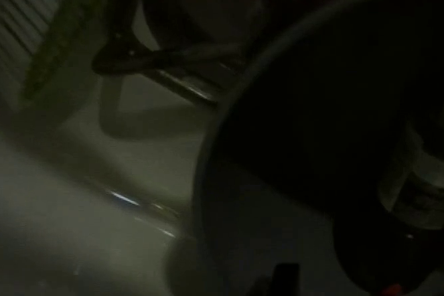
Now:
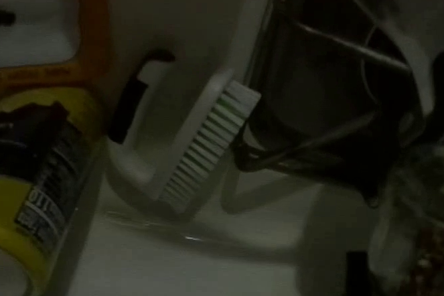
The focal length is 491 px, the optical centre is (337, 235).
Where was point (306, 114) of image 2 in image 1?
[228, 18]
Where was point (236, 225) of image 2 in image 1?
[116, 153]
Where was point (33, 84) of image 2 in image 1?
out of view
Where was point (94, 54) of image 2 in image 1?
out of view
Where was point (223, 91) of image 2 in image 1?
out of view
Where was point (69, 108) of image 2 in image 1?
out of view
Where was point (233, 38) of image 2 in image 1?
out of view
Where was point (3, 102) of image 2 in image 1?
out of view
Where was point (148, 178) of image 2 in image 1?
out of view
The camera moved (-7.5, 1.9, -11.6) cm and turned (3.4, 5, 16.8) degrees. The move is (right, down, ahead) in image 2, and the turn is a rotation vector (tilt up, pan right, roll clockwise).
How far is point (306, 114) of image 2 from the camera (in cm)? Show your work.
Same point in image 1: (228, 18)
Lens distortion: small
Corrected for the turn = (228, 18) rotated by (-3.4, -5, -16.8) degrees = (131, 93)
Parallax in x = 131 - 306 = -175 px
Pixels from centre = 131 - 337 = -206 px
Depth = (focal length × move right - pixels from centre × move ahead) / parallax = (491 × (-7.5) - (-206) × (-11.6)) / (-175) = (-3682.5 - 2389.6) / (-175) = -6072.1 / (-175) = 34.7 cm
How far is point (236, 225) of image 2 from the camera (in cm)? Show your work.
Same point in image 1: (116, 153)
Lens distortion: small
Corrected for the turn = (116, 153) rotated by (-3.4, -5, -16.8) degrees = (53, 256)
Parallax in x = 53 - 236 = -183 px
Pixels from centre = 53 - 337 = -284 px
Depth = (focal length × move right - pixels from centre × move ahead) / parallax = (491 × (-7.5) - (-284) × (-11.6)) / (-183) = (-3682.5 - 3294.4) / (-183) = -6976.9 / (-183) = 38.1 cm
